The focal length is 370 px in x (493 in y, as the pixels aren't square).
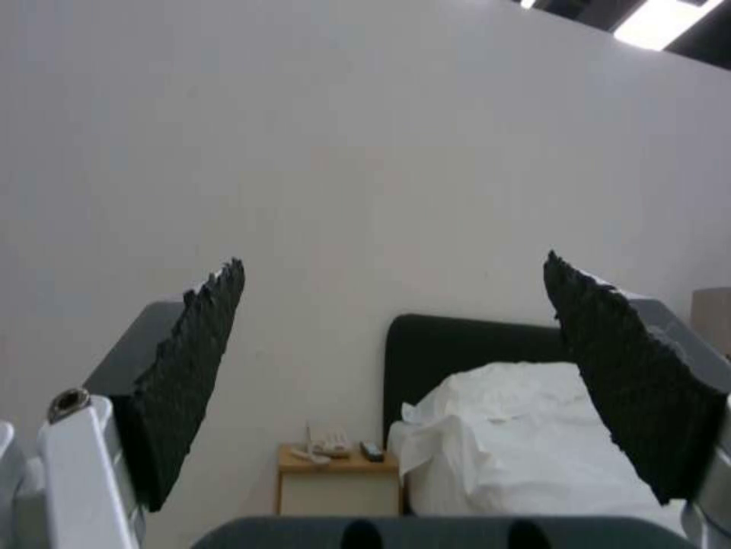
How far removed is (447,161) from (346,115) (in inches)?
19.81

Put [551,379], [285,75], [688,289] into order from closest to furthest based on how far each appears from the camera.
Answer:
[551,379]
[285,75]
[688,289]

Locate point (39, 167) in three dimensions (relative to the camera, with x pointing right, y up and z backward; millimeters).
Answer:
(-1183, 283, -1358)

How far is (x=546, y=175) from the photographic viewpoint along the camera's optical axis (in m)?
1.914

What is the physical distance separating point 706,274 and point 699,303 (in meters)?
0.255

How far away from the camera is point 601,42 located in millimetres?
2098

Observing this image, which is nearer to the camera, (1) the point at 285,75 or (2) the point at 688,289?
(1) the point at 285,75

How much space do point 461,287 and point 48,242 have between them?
1.636 m

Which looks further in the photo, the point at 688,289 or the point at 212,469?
the point at 688,289

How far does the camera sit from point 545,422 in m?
1.081

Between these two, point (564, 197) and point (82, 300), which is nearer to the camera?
point (82, 300)

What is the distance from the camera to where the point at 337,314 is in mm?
1564

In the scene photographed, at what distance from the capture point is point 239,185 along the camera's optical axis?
1521mm

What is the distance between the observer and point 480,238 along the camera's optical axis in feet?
5.815

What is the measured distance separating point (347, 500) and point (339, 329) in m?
0.539

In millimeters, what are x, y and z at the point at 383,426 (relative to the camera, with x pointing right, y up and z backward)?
(77, -482, -1550)

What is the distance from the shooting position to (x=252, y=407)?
1.442m

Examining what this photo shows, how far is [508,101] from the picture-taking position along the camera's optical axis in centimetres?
190.6

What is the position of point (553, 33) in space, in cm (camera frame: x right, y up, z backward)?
(103.1, 97.1, -202.9)

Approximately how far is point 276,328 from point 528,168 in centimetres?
137.1

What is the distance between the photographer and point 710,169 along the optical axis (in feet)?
7.258

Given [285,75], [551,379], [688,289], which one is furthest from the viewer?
[688,289]

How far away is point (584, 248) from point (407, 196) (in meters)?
0.982
